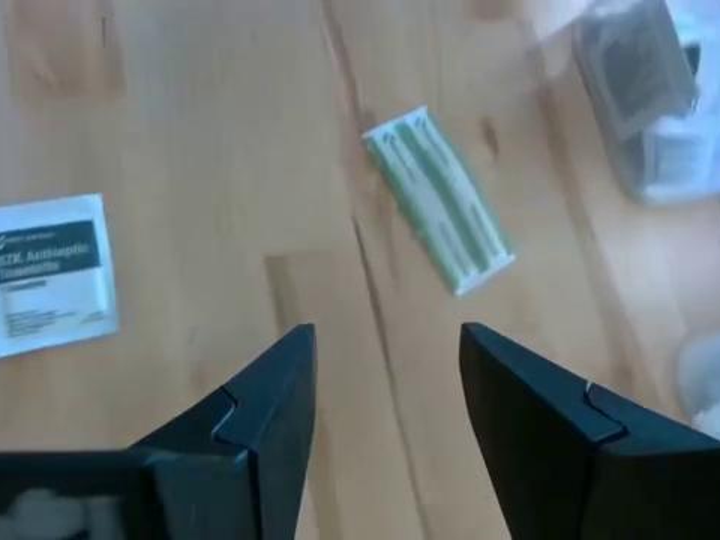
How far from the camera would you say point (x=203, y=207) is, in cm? Roughly 20.6 cm from the viewpoint.
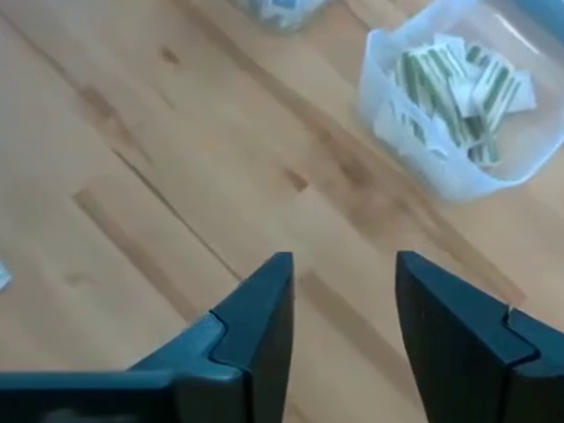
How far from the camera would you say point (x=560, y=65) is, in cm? Roughly 38.9 cm from the viewpoint.
